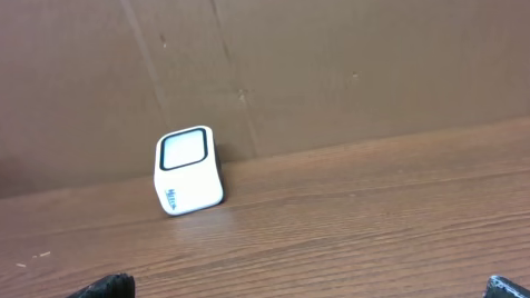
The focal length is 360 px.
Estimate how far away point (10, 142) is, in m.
0.712
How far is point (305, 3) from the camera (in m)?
0.549
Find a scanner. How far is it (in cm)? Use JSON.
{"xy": [187, 170], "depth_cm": 51.7}
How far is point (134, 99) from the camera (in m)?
0.644
